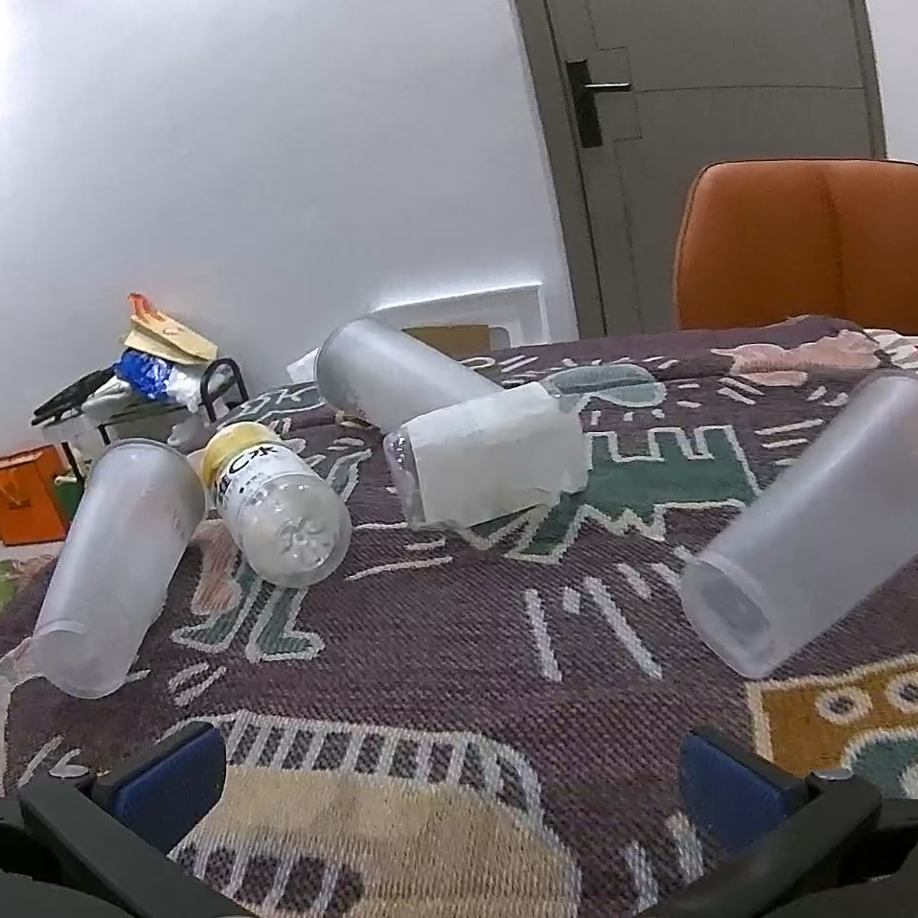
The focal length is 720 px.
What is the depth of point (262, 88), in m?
1.562
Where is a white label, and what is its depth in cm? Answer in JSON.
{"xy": [258, 463], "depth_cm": 40.1}
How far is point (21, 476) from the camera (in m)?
2.277
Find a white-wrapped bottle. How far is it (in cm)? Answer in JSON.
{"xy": [289, 524], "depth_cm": 37.7}
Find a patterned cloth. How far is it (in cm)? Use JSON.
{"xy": [454, 727], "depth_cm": 28.4}
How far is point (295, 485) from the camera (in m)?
0.379
